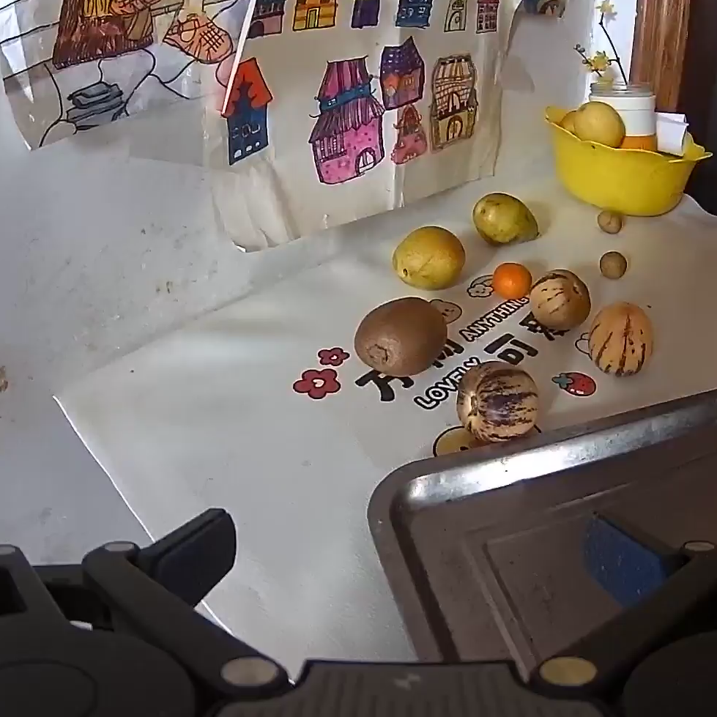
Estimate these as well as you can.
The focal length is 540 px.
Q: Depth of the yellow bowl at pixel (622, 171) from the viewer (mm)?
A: 552 mm
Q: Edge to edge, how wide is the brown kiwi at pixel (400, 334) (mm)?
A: 61 mm
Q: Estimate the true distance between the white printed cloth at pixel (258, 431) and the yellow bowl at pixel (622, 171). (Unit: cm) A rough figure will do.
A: 49 cm
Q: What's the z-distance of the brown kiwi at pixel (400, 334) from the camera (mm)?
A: 349 mm
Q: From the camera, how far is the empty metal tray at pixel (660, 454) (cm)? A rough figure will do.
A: 32 cm
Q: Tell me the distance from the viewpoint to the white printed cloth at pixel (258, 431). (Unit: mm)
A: 332 mm
